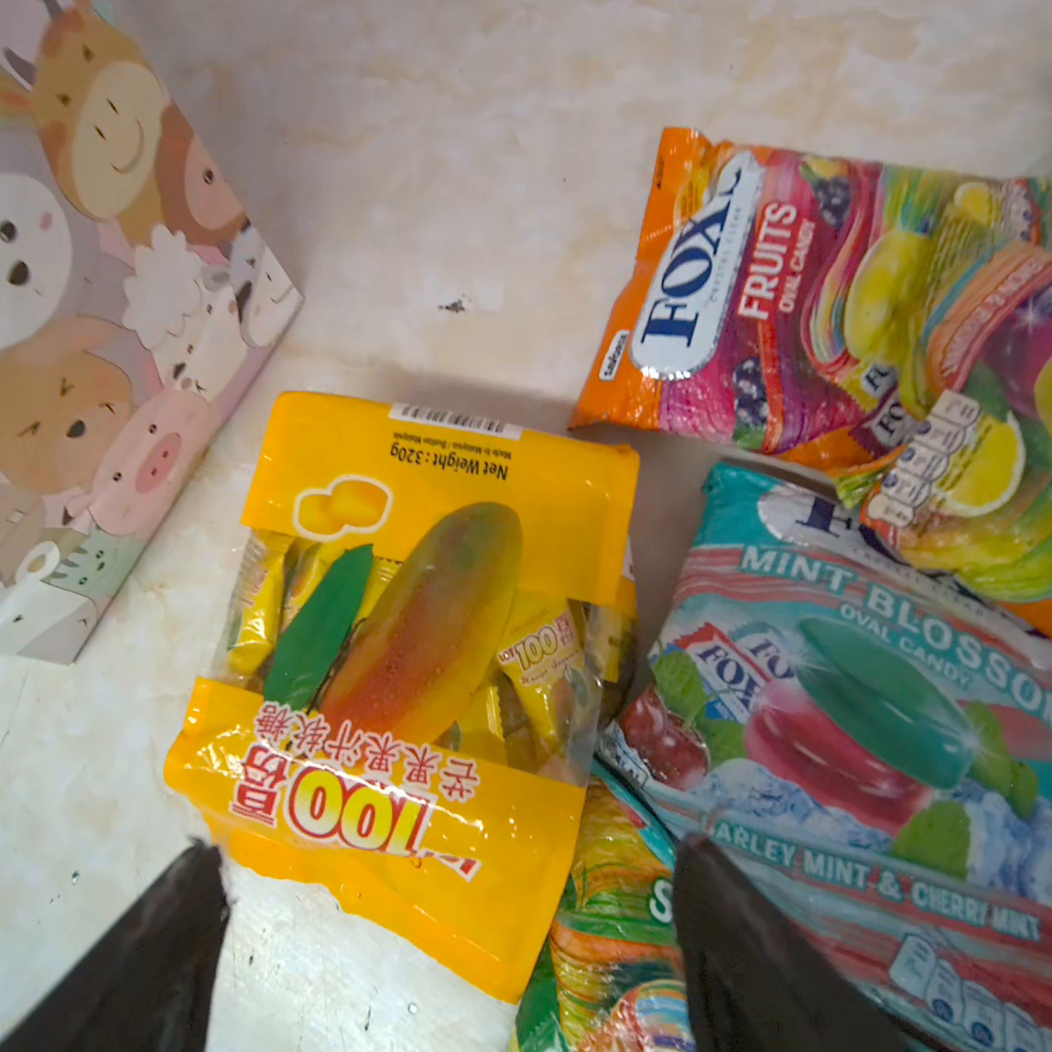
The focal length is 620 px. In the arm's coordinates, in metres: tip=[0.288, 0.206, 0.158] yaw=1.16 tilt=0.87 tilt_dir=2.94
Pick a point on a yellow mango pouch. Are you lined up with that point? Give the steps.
Yellow mango pouch: at (373, 775)
Where the gripper would land if it went straight down: (525, 840)
Offset right in the image ≈ -0.044 m
Offset up in the image ≈ 0.017 m
Image right, in the arm's axes = (cos(yaw), sin(yaw)) = (cos(1.16), sin(1.16)) = (0.399, 0.917)
Image up, in the arm's axes = (-sin(yaw), cos(yaw)) = (-0.917, 0.399)
Move = offset right × image right + offset up × image up = -0.044 × (0.399, 0.917) + 0.017 × (-0.917, 0.399) = (-0.033, -0.034) m
New position = tip + move = (0.288, 0.206) + (-0.033, -0.034) = (0.255, 0.172) m
Distance to move = √((-0.033)² + (-0.034)²) = 0.047 m
Lined up (within 0.02 m)? 0.047 ≥ 0.02, so no
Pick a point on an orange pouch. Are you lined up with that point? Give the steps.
Orange pouch: at (794, 249)
Where the gripper would land if it went straight down: (525, 840)
Offset right in the image ≈ 0.110 m
Offset up in the image ≈ 0.192 m
Image right, in the arm's axes = (cos(yaw), sin(yaw)) = (cos(1.16), sin(1.16)) = (0.399, 0.917)
Image up, in the arm's axes = (-sin(yaw), cos(yaw)) = (-0.917, 0.399)
Move = offset right × image right + offset up × image up = 0.110 × (0.399, 0.917) + 0.192 × (-0.917, 0.399) = (-0.132, 0.177) m
New position = tip + move = (0.288, 0.206) + (-0.132, 0.177) = (0.156, 0.383) m
Distance to move = √((-0.132)² + 0.177²) = 0.221 m
Lined up (within 0.02 m)? 0.221 ≥ 0.02, so no
